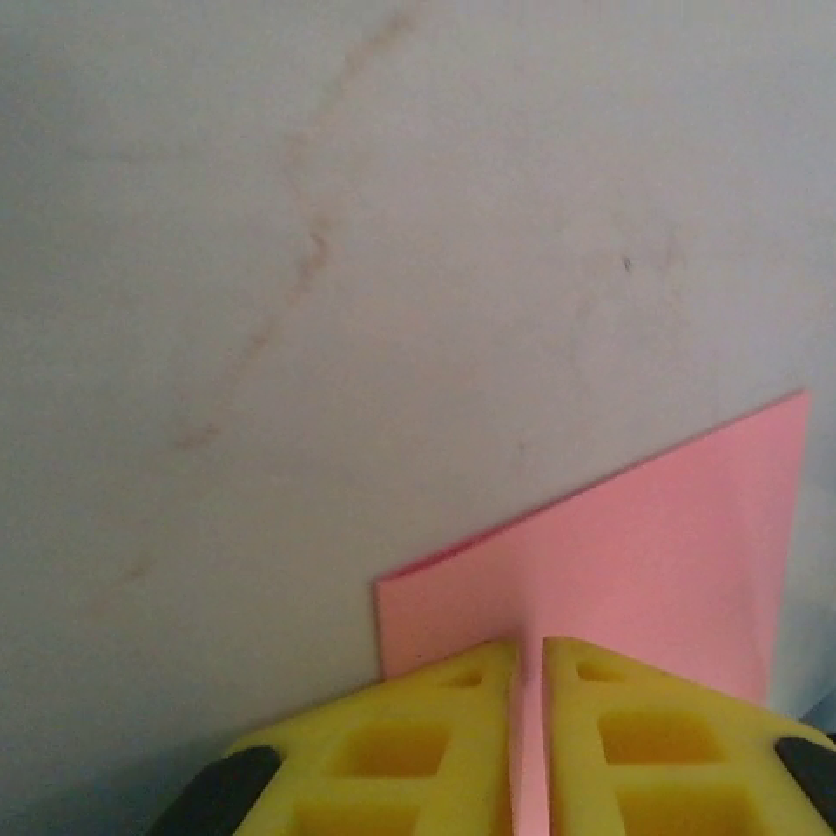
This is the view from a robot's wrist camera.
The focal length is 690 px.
How far should the hand move laterally to line up with the pink paper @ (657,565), in metres?
right 0.02

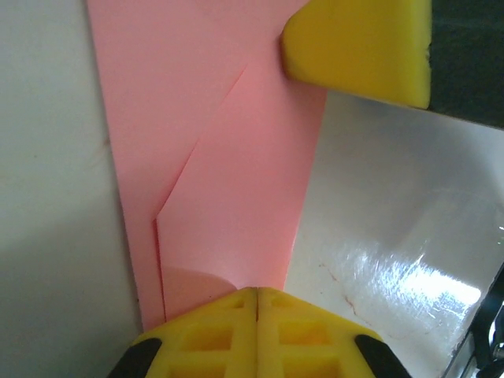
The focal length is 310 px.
How far should the hand move laterally to line up with the pink sheet @ (172,58), in metres?
left 0.02

